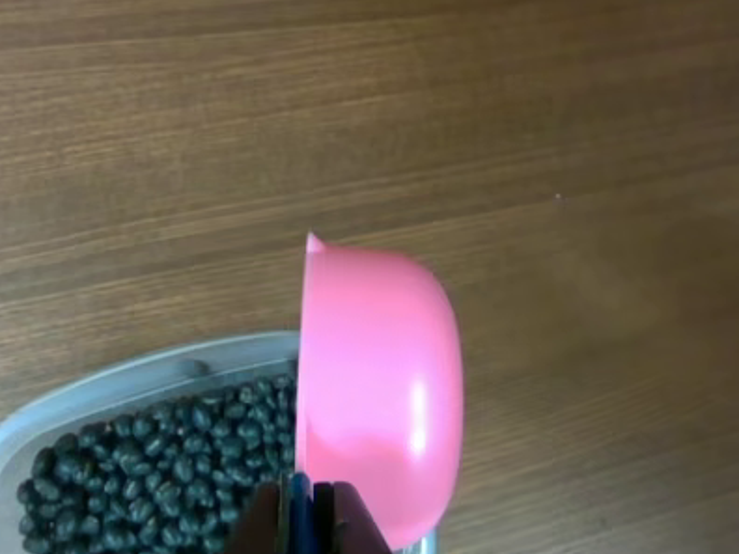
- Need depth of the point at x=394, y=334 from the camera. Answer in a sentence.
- The point at x=394, y=334 is at a depth of 12.7 cm.
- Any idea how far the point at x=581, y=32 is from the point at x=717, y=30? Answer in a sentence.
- The point at x=581, y=32 and the point at x=717, y=30 are 9.3 cm apart.
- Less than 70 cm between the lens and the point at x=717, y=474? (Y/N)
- Y.
